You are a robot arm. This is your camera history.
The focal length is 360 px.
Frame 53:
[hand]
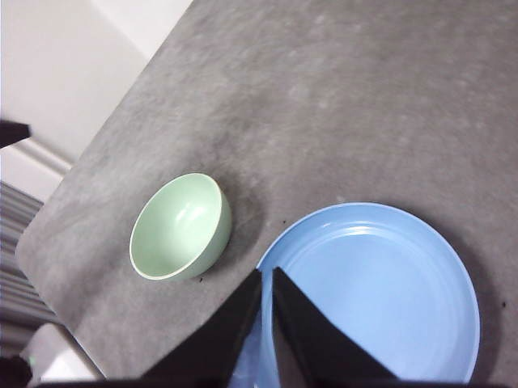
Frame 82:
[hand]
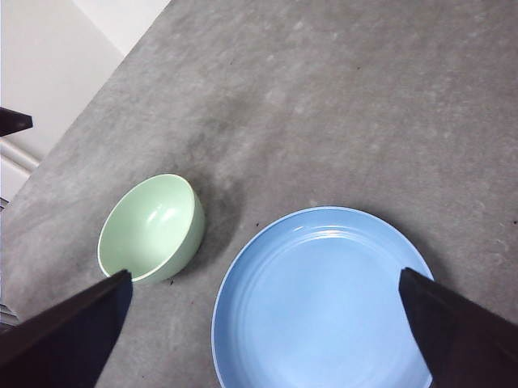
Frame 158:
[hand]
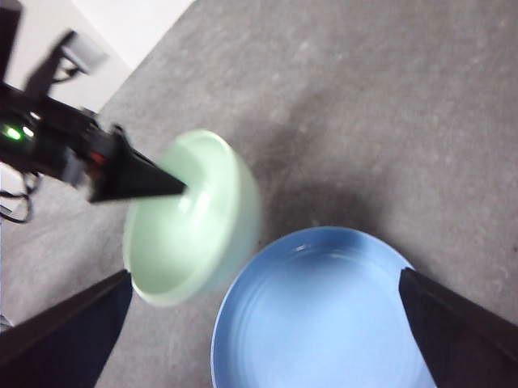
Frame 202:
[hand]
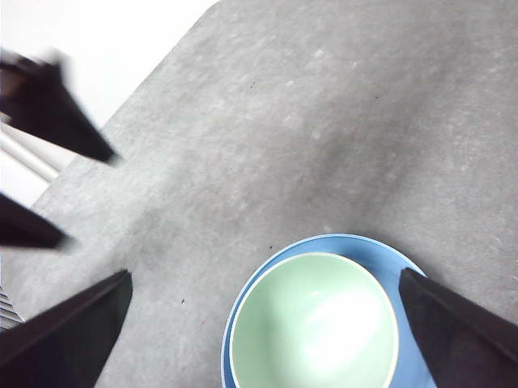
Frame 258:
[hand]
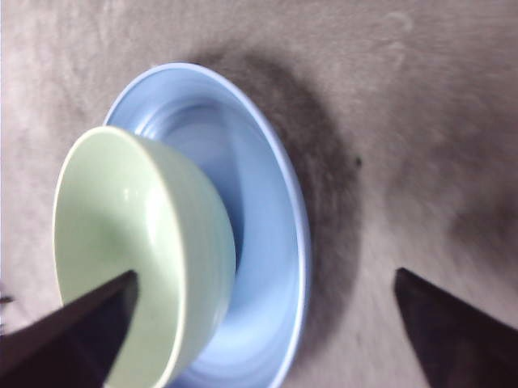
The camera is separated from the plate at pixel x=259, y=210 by 20 cm.
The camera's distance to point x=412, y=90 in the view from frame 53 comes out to 41 cm.
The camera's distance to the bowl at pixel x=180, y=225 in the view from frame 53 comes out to 49 cm.
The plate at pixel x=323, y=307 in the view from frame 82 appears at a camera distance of 33 cm.
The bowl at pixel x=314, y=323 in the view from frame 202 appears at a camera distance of 34 cm.
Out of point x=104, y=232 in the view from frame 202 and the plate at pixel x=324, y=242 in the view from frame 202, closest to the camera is the plate at pixel x=324, y=242 in the view from frame 202.
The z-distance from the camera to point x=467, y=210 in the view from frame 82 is 32 cm.
